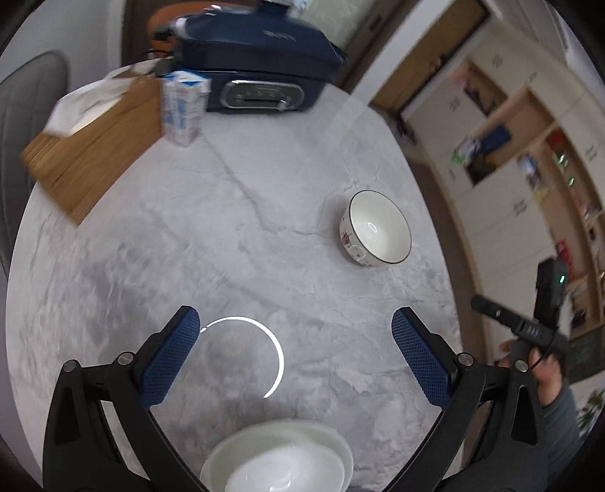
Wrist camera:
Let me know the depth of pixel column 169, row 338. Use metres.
0.078 metres
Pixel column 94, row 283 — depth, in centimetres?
18.7 centimetres
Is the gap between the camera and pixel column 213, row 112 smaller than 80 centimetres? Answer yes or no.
yes
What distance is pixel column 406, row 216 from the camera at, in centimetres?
43.1 centimetres
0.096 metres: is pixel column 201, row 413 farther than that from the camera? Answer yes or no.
yes
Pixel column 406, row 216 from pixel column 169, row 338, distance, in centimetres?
45.5 centimetres
